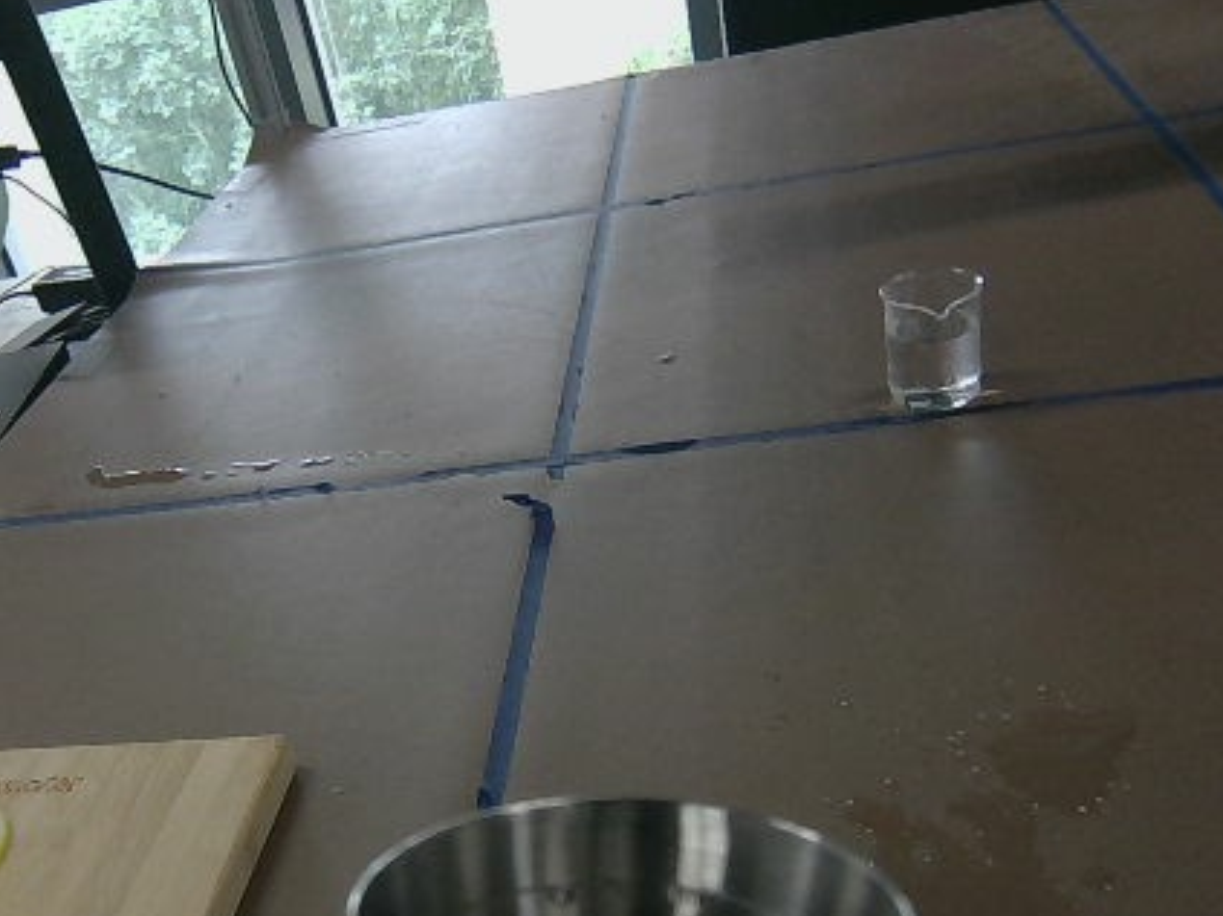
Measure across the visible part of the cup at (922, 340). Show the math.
Physical size ~ 4.5 cm
Edge pixels: (886, 340), (978, 340)
Size in pixels = 978 - 886 = 92 px
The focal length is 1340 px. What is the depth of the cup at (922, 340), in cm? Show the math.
Depth = focal length * physical size / size in pixels = 1340 * 4.5 / 92 = 65.5 cm
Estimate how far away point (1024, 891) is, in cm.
43.2
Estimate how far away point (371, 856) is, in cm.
50.7
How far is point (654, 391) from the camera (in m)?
0.779
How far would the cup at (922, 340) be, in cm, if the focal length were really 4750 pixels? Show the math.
Depth = focal length * physical size / size in pixels = 4750 * 4.5 / 92 = 232.3 cm
